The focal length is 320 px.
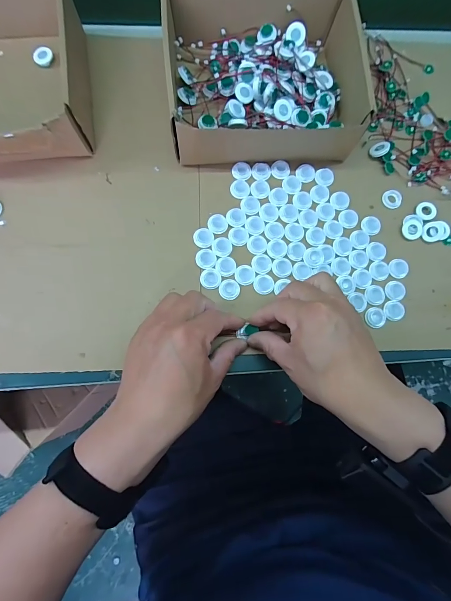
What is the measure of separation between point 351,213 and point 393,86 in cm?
19.2

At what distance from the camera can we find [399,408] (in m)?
0.241

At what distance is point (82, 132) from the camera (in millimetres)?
343

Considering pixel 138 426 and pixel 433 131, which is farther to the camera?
pixel 433 131

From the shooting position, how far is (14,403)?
0.764m

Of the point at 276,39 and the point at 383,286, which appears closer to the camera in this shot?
the point at 383,286

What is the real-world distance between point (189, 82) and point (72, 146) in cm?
15.8

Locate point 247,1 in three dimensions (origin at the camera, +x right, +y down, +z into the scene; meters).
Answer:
(0.026, -0.345, 0.380)

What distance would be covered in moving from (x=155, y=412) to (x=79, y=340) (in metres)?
0.136

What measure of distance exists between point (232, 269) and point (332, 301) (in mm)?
123

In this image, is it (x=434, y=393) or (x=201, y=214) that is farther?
(x=434, y=393)

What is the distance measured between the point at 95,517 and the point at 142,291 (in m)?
0.213

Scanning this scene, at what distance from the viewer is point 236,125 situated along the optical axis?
14.58 inches

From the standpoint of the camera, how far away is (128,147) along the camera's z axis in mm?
385

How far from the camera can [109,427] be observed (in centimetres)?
25.9

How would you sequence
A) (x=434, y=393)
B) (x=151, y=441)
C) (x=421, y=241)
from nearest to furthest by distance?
(x=151, y=441) → (x=421, y=241) → (x=434, y=393)

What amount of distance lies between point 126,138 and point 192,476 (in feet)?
1.405

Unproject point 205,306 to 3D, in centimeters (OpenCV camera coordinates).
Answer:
(-1.9, 0.7, 30.7)

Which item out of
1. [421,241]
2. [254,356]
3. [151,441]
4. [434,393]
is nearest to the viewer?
[151,441]

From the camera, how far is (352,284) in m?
0.354

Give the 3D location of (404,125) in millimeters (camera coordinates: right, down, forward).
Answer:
(227, -220, 404)

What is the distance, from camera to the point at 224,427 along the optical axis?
0.447 metres

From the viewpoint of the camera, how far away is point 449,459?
0.235m
